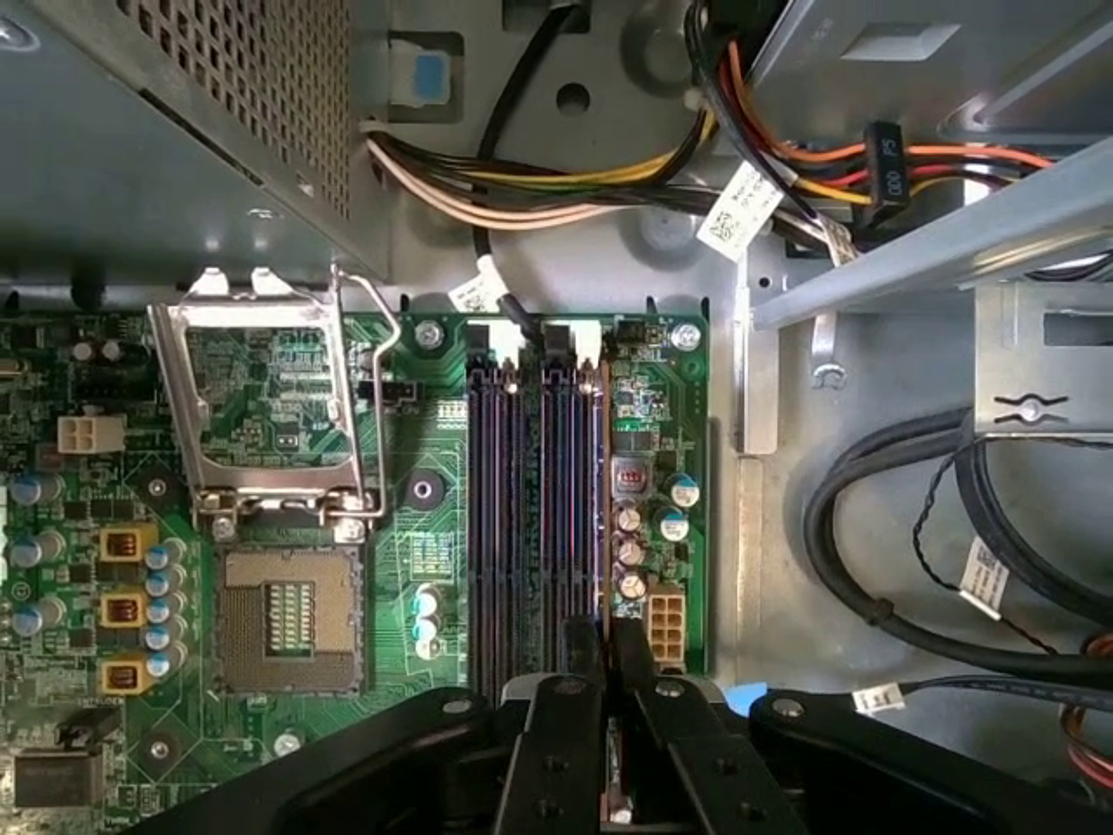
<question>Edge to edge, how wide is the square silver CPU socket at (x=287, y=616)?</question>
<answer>40 mm</answer>
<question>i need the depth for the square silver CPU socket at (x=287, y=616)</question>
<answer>192 mm</answer>
